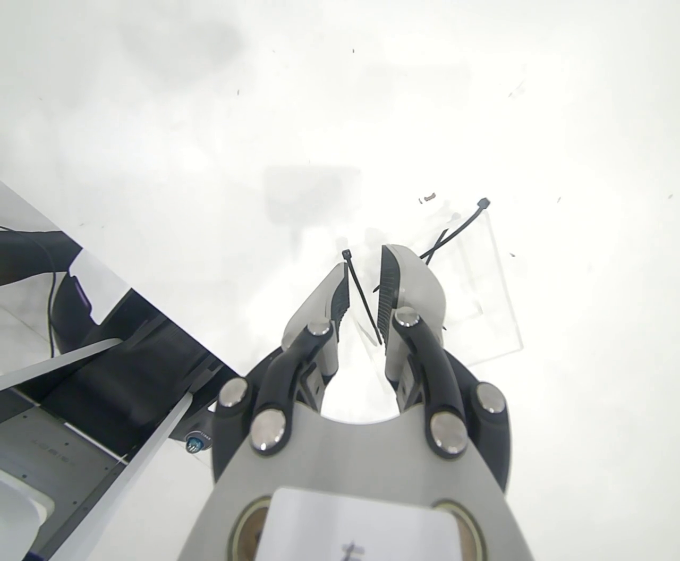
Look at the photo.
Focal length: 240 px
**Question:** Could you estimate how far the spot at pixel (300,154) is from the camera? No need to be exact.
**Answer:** Approximately 6 inches.

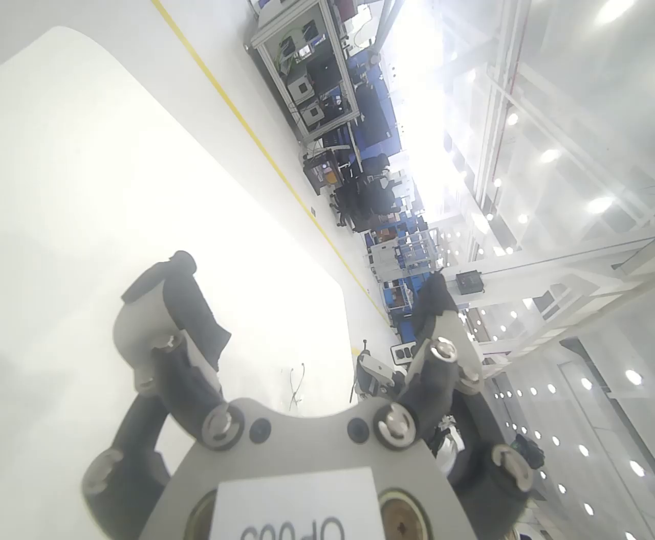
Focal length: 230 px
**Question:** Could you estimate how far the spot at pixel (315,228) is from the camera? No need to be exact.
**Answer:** Approximately 119 inches.

